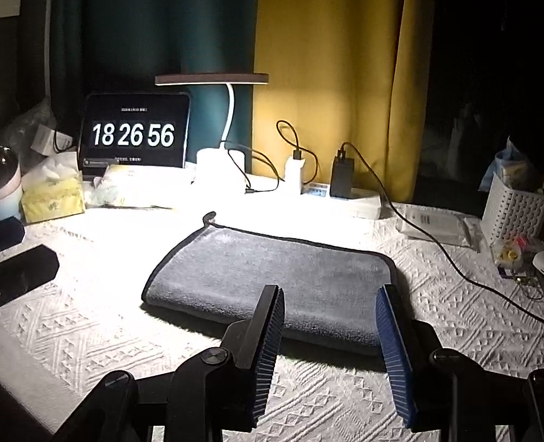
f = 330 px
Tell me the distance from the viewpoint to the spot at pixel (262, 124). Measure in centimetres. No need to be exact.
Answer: Estimated at 64 centimetres.
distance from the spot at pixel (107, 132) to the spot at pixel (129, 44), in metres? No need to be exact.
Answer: Looks like 0.20 metres.
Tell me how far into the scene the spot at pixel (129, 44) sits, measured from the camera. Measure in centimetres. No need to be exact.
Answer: Its depth is about 63 centimetres.
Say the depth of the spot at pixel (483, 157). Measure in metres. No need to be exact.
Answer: Around 0.54 metres.
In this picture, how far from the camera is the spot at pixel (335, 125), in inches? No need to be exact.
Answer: Estimated at 23 inches.
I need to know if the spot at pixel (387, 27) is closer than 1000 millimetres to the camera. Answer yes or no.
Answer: Yes
